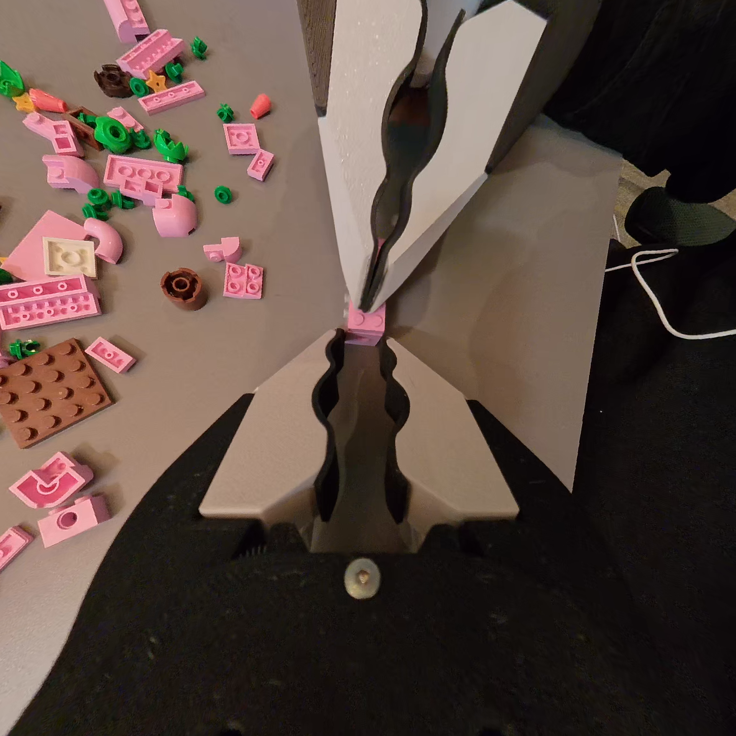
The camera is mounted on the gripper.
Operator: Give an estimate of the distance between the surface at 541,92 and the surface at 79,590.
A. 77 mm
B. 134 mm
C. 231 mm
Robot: C
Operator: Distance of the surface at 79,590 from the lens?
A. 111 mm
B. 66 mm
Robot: A
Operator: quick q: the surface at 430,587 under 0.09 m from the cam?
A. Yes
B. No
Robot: A
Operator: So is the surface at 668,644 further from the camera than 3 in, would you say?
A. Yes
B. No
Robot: A
